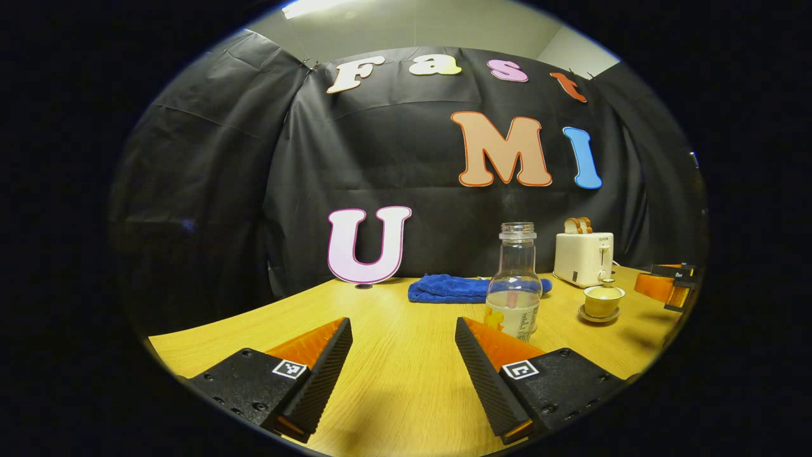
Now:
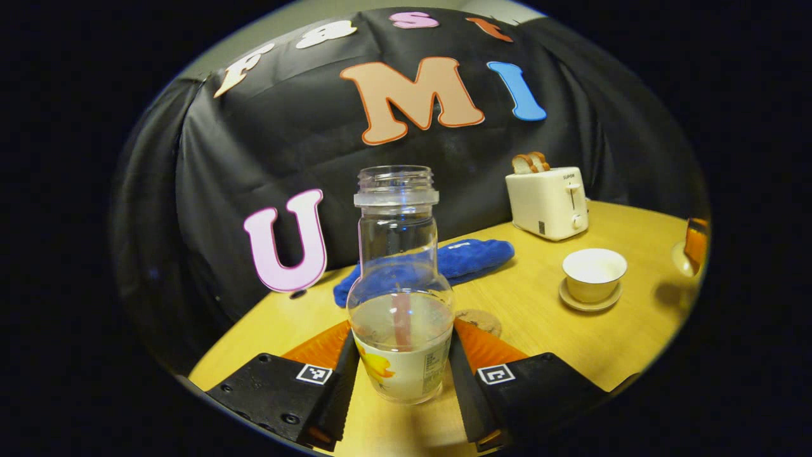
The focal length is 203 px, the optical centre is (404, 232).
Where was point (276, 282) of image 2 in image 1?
[344, 272]
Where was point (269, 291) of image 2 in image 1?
[333, 277]
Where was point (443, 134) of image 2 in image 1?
[518, 189]
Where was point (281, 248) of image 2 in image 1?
[359, 245]
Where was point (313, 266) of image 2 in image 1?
[386, 267]
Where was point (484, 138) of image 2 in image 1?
[548, 199]
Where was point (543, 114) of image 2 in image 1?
[599, 183]
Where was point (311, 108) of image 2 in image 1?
[421, 139]
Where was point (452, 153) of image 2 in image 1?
[521, 206]
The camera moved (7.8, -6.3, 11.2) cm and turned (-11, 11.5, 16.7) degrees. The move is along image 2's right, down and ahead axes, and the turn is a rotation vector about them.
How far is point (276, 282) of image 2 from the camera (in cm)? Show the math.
Same point in image 1: (344, 272)
Lens distortion: too large to triangulate
Depth by eye ~ 47.5 cm
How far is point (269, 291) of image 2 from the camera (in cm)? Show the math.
Same point in image 1: (333, 277)
Lens distortion: too large to triangulate
Depth by eye ~ 51.6 cm
